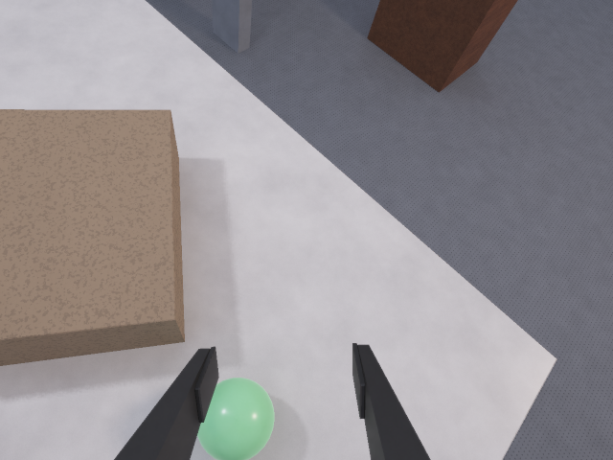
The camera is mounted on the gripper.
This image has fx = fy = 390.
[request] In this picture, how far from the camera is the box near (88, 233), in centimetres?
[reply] 34.5
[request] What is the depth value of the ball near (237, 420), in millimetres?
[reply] 311
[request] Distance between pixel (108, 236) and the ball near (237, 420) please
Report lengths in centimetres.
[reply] 19.1
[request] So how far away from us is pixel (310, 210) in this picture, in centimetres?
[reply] 49.5
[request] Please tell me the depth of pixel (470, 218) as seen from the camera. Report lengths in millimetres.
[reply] 1403
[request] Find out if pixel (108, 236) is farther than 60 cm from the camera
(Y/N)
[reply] N
